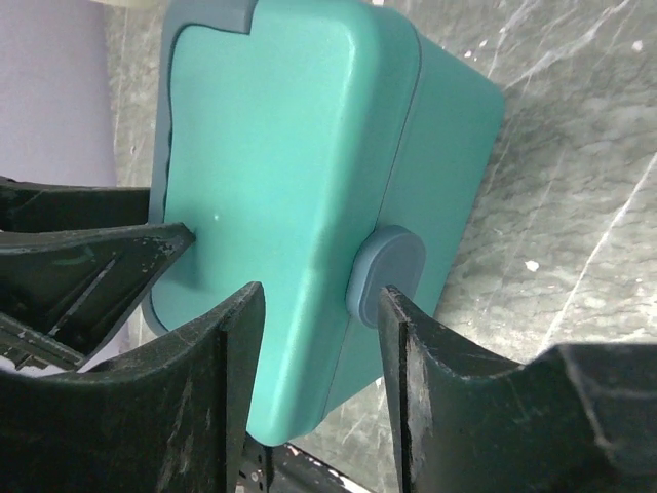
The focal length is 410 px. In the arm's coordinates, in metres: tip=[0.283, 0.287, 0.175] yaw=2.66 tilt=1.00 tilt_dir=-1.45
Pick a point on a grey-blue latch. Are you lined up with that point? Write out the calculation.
Grey-blue latch: at (386, 269)
Spot straight below the gripper: (380, 275)
Offset right in the image: about 0.000 m
Offset up in the image: about 0.001 m
Image right, in the arm's axes = (cos(yaw), sin(yaw)) = (cos(2.66), sin(2.66)) = (-0.886, 0.463)
Image up, in the arm's axes = (-sin(yaw), cos(yaw)) = (-0.463, -0.886)
Move = offset right * image right + offset up * image up = 0.000 * (-0.886, 0.463) + 0.001 * (-0.463, -0.886) = (0.000, -0.001) m
Target = tip + move = (0.283, 0.287) + (0.000, -0.001) = (0.283, 0.286) m
Length of the move = sqrt(0.000^2 + (-0.001)^2) = 0.001 m
Lined up (within 0.02 m)? 0.001 < 0.02, so yes
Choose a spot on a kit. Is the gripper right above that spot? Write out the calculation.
Kit: at (267, 144)
Spot straight below the gripper: (380, 275)
Offset right in the image: about -0.042 m
Offset up in the image: about 0.056 m
Image right, in the arm's axes = (cos(yaw), sin(yaw)) = (cos(2.66), sin(2.66)) = (-0.886, 0.463)
Image up, in the arm's axes = (-sin(yaw), cos(yaw)) = (-0.463, -0.886)
Move = offset right * image right + offset up * image up = -0.042 * (-0.886, 0.463) + 0.056 * (-0.463, -0.886) = (0.011, -0.069) m
Target = tip + move = (0.283, 0.287) + (0.011, -0.069) = (0.294, 0.218) m
Length of the move = sqrt(0.011^2 + (-0.069)^2) = 0.070 m
Lined up (within 0.02 m)? 0.070 >= 0.02, so no
